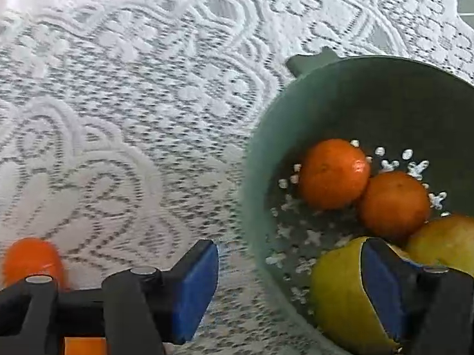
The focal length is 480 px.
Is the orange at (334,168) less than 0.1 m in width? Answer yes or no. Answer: yes
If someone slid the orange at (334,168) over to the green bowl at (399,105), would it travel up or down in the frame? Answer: up
